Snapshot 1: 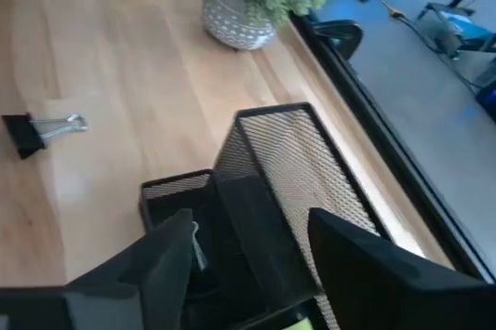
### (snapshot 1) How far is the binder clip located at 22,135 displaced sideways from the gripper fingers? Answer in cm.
Left: 16.0 centimetres.

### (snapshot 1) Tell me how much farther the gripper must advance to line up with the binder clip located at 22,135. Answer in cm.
11.7 centimetres.

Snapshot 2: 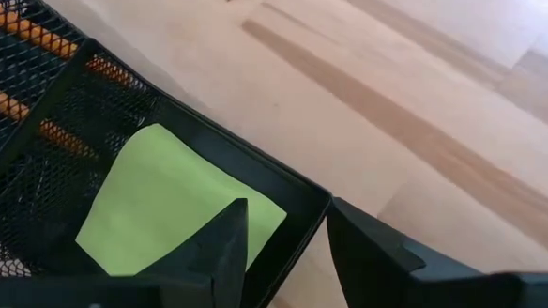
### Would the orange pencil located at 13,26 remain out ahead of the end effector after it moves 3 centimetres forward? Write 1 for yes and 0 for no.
1

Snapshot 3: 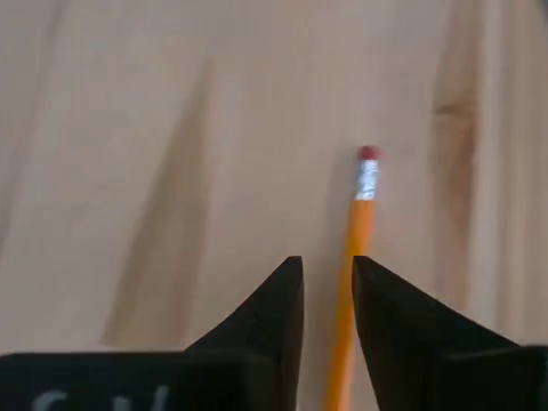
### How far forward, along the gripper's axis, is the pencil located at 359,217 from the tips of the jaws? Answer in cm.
1.1 centimetres.

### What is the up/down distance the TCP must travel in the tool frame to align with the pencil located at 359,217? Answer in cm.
Up: 1.2 centimetres.

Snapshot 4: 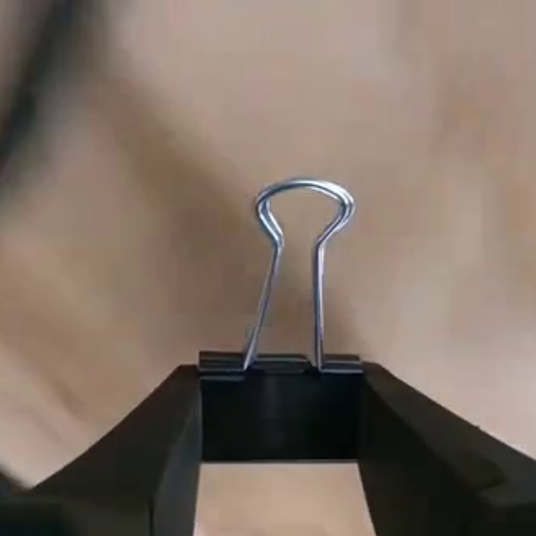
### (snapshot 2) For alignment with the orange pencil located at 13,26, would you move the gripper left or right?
Left.

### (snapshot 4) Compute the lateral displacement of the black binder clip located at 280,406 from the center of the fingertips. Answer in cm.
Left: 0.1 centimetres.

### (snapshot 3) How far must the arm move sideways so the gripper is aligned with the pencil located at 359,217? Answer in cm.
Right: 0.9 centimetres.

